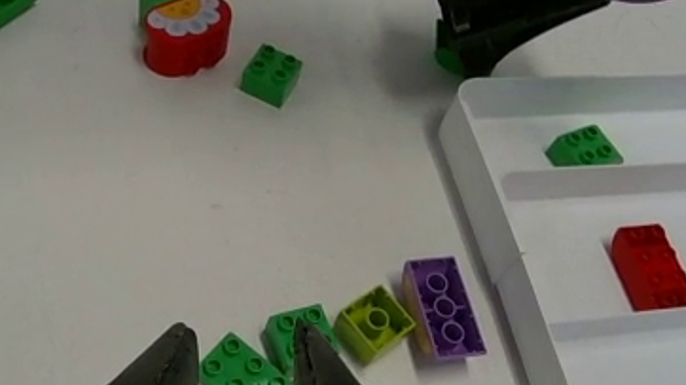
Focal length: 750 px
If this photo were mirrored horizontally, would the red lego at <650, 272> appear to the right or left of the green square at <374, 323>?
left
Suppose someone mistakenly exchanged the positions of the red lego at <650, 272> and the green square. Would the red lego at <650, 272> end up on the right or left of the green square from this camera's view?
left
